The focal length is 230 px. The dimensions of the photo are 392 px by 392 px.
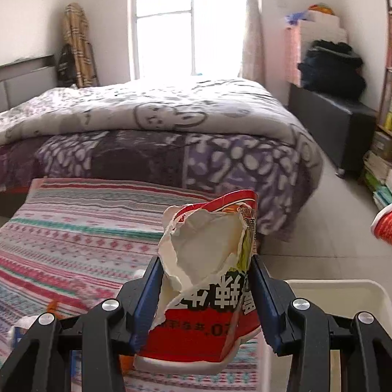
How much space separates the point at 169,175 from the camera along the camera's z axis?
54.3 centimetres

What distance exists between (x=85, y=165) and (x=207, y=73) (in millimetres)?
2212

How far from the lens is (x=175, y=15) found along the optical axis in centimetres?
194.4

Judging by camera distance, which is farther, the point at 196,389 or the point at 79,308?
the point at 79,308

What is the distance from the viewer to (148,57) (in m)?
2.291

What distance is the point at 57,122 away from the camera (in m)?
0.679

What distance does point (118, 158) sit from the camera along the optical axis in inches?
21.99

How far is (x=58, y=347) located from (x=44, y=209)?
0.531 metres

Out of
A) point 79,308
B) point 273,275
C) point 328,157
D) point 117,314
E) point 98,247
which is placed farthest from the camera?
point 328,157

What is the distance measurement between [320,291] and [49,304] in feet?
1.399

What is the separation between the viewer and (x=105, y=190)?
20.73 inches

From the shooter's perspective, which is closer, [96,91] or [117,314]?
[117,314]

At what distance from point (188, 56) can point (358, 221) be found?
236.8 centimetres

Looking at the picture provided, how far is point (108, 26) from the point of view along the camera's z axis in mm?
2004

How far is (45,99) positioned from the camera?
4.701 feet

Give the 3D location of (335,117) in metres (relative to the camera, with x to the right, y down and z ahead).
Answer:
(0.778, -0.456, 1.041)

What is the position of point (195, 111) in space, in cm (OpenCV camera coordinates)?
(-0.4, -23.4, 58.9)
